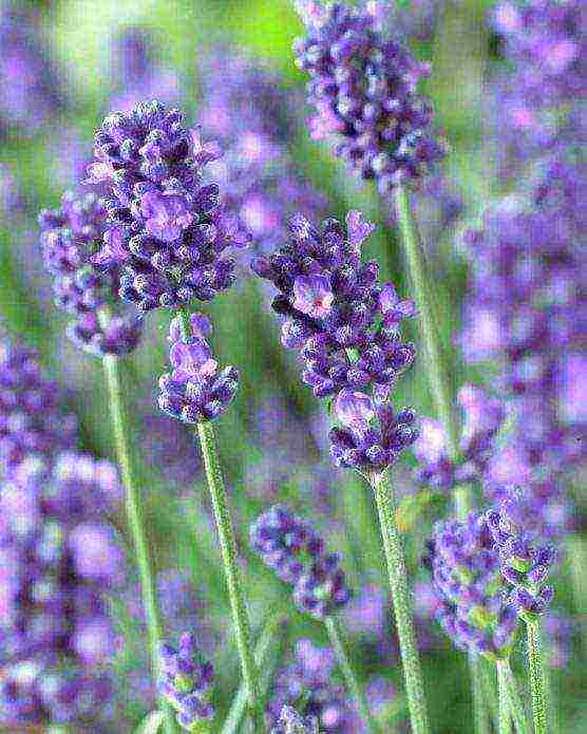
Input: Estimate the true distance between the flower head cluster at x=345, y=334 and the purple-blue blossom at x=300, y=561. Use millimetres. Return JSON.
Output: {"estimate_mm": 73}
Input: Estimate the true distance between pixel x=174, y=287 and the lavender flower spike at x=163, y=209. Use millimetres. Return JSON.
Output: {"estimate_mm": 16}
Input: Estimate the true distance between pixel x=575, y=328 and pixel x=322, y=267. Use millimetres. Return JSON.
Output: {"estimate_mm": 191}
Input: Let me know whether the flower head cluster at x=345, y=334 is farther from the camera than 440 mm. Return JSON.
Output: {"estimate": false}
